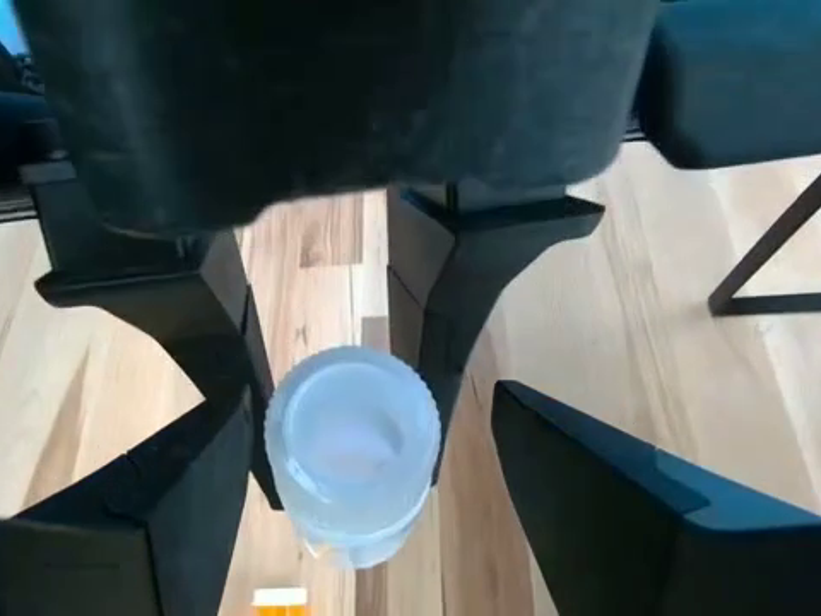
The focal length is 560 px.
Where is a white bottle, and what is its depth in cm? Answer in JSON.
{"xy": [354, 418], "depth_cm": 10.2}
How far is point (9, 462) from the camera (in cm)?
35.6
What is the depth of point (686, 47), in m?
0.09
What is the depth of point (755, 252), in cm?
26.6
